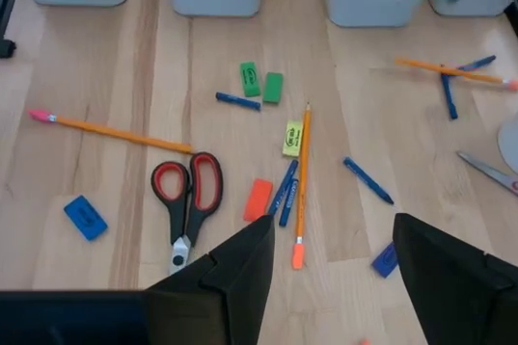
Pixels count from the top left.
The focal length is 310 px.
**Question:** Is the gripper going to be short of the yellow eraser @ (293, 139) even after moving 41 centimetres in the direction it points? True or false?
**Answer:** False

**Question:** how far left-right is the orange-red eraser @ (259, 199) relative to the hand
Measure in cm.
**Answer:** Left by 5.9 centimetres

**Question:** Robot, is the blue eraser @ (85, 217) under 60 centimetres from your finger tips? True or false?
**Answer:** True

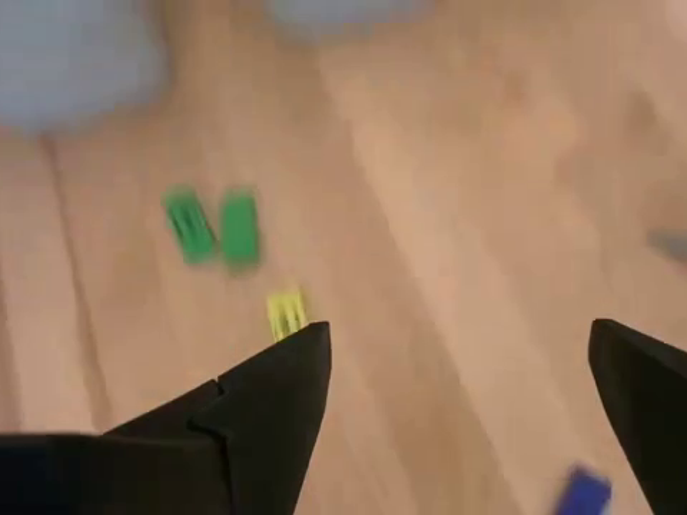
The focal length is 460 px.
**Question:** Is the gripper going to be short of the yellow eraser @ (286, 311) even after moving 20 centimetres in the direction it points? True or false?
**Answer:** False

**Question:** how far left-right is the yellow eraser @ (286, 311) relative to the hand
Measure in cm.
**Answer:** Left by 8.5 centimetres

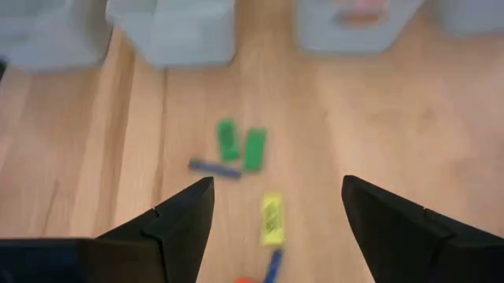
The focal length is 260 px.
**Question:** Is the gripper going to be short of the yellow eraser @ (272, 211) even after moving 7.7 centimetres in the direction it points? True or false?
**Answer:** True

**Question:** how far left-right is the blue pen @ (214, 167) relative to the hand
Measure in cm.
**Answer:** Left by 5.1 centimetres

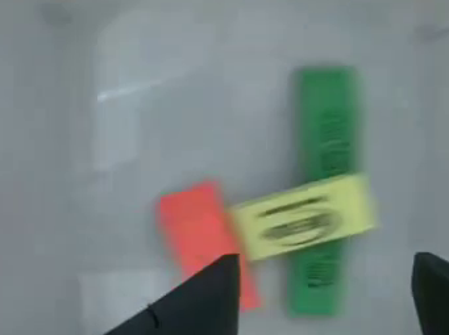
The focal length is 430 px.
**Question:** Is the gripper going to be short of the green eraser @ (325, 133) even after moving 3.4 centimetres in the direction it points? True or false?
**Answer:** True

